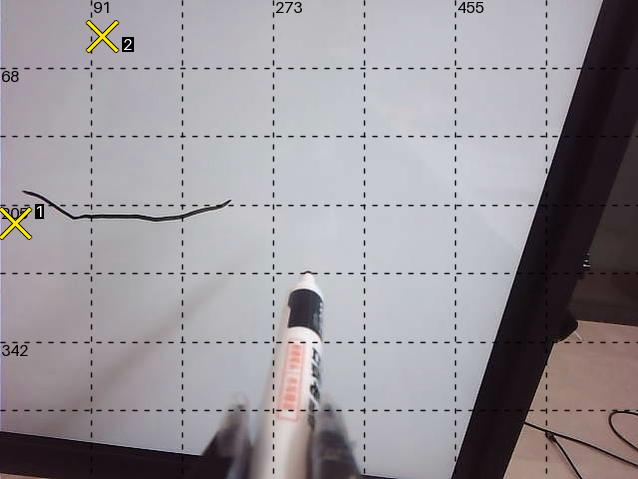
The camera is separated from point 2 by 276mm.
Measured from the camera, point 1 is 318mm away.
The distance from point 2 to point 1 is 144mm.
